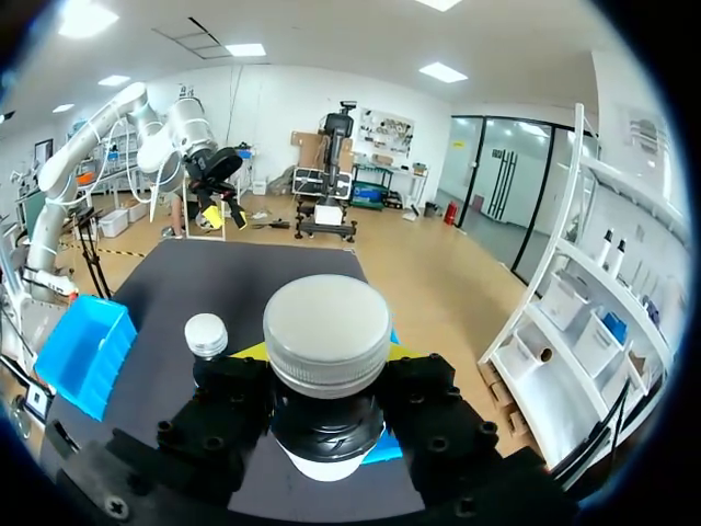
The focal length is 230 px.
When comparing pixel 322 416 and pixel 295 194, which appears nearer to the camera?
pixel 322 416

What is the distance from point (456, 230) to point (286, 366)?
4.411 meters

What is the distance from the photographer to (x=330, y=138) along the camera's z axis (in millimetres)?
2345

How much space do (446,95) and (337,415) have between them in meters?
5.150

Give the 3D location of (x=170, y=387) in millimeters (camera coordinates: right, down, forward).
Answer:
(-273, 214, 259)

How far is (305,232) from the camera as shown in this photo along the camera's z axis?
2.774 metres

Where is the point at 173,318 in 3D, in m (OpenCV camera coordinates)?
(-0.346, 0.131, 0.387)

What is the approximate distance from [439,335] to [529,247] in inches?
88.41

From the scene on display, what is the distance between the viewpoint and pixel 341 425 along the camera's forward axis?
0.249 feet

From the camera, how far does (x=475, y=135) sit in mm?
3355

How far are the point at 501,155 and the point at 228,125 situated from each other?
484.6 centimetres

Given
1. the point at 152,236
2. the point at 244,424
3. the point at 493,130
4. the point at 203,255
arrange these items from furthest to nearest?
the point at 493,130 → the point at 152,236 → the point at 203,255 → the point at 244,424

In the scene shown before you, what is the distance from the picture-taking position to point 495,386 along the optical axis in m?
1.050

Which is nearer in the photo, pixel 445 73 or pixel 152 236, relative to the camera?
pixel 152 236

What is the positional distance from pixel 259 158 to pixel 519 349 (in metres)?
4.526

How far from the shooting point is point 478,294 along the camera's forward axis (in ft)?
7.000

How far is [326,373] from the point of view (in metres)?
0.063

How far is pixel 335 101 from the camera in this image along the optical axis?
3.606 m

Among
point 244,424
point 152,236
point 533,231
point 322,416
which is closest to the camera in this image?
point 244,424

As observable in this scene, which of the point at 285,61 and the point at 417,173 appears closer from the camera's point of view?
the point at 285,61

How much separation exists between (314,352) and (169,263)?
26.56 inches

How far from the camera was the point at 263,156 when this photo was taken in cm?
387.2

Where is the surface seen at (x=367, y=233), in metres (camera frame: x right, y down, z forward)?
(0.394, -0.299, 3.045)
